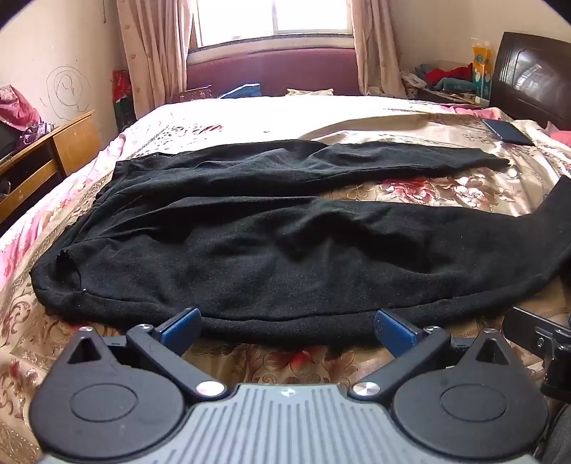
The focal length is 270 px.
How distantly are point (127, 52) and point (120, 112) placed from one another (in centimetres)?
56.4

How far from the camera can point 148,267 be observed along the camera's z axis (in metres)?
0.245

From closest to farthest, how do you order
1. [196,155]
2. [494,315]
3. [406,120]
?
[494,315] < [196,155] < [406,120]

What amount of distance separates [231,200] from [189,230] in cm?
6.2

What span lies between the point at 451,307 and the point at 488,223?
16.4 cm

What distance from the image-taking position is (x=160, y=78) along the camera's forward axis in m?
1.642

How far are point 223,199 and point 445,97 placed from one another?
1.595m

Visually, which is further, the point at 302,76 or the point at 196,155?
the point at 302,76

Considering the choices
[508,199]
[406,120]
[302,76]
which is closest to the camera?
[508,199]

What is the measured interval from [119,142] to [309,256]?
0.928 meters

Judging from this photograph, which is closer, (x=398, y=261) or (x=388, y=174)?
(x=398, y=261)

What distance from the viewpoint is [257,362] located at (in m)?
0.187

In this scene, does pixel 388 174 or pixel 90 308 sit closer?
pixel 90 308

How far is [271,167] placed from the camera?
385mm

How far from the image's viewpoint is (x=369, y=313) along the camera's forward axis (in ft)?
0.664

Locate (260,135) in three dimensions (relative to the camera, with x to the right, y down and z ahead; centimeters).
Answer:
(-5.9, -26.4, 58.6)

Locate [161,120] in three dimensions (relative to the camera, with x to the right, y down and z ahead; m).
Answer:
(-0.529, -0.539, 0.946)

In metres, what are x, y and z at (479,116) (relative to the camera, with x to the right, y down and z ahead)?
(0.788, -0.528, 0.762)

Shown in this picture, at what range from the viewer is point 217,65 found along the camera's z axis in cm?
170.6

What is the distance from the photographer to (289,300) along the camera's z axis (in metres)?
0.219

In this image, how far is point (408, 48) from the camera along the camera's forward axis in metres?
1.467

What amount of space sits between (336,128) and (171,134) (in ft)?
1.631

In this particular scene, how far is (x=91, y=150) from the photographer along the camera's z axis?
1.083m
